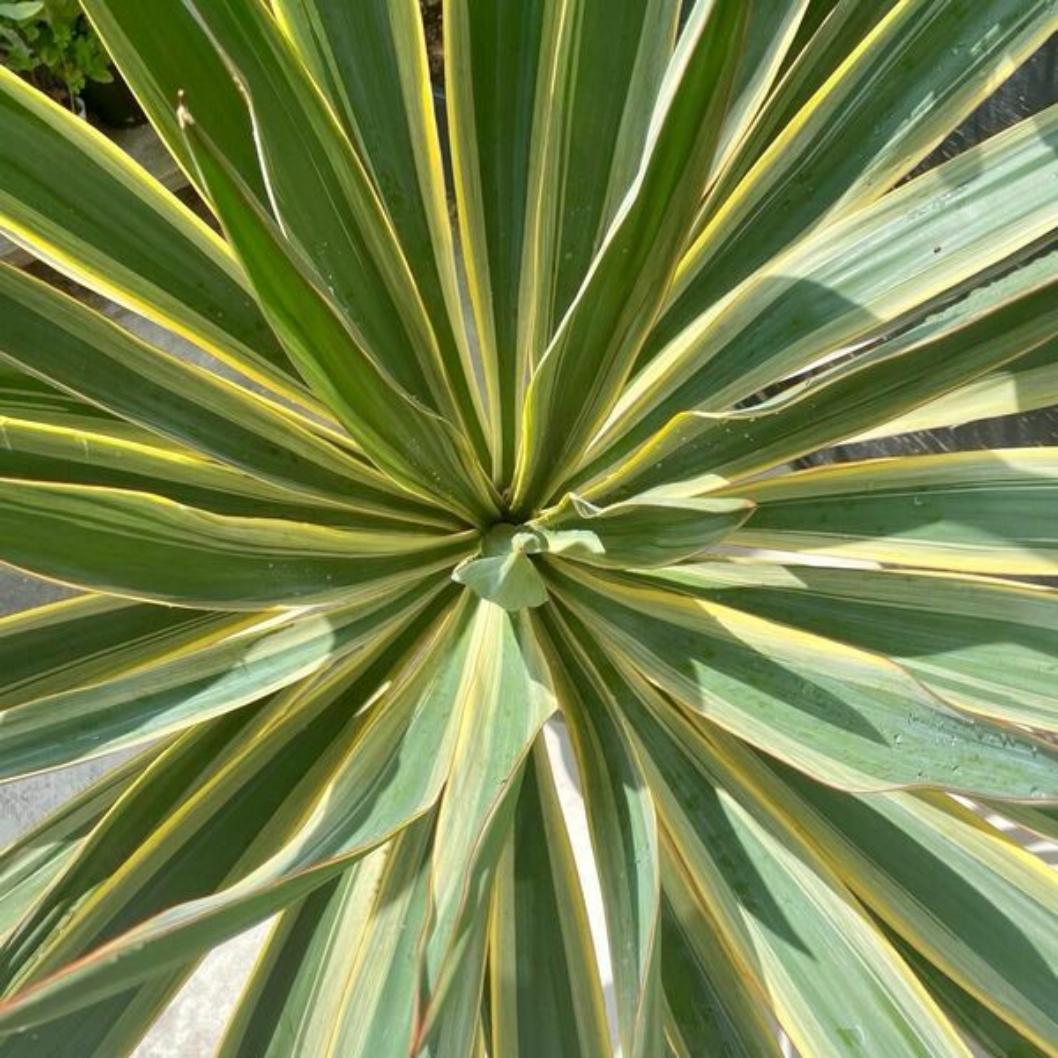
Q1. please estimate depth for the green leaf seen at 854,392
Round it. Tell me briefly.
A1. It's about 117 centimetres away.

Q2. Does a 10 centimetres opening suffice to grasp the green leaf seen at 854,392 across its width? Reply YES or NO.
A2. YES

